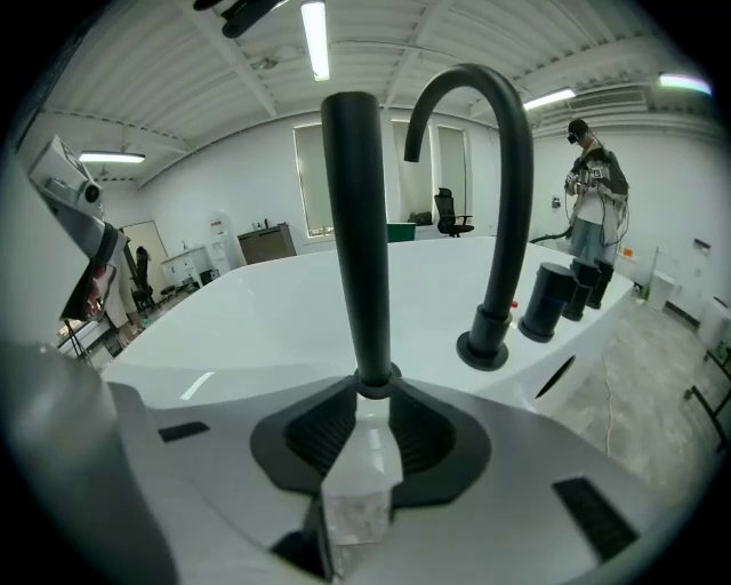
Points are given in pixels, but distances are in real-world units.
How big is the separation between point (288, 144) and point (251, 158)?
0.745 m

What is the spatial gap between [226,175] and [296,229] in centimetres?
184.1

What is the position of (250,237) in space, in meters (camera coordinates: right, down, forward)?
(-1.989, -0.931, 2.513)

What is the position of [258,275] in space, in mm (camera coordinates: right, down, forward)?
(-505, -74, 715)

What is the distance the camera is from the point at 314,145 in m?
2.543

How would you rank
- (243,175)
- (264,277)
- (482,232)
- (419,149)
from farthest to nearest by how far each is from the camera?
(482,232) > (243,175) > (264,277) > (419,149)

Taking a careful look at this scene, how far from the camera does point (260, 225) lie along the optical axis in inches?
114.73

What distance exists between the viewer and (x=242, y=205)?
2687mm

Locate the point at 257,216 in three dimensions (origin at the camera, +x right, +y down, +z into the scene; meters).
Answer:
(-2.139, -1.461, 2.838)

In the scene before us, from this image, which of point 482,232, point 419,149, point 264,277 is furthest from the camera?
point 482,232

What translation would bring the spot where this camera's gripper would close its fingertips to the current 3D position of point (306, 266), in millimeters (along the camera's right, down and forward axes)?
(-268, -166, 634)

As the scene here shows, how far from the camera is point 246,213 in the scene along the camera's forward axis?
276.3cm

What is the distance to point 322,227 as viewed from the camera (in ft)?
10.617

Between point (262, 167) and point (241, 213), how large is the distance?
37.78 inches

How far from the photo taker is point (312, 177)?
2.798 metres

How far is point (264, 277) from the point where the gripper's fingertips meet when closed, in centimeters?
76.8

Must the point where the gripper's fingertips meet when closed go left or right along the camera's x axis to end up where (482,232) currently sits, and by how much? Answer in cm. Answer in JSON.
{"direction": "right", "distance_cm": 270.3}

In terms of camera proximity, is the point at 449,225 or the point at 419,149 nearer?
the point at 419,149

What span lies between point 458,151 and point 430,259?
3925 millimetres

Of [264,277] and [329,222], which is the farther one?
[329,222]

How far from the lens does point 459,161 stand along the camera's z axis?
116.03 inches

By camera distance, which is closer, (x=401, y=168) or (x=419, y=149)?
(x=419, y=149)

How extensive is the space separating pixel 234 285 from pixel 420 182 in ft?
12.051

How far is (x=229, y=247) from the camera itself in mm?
2798

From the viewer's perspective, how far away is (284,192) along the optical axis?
2.785 meters

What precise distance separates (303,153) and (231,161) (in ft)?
4.756
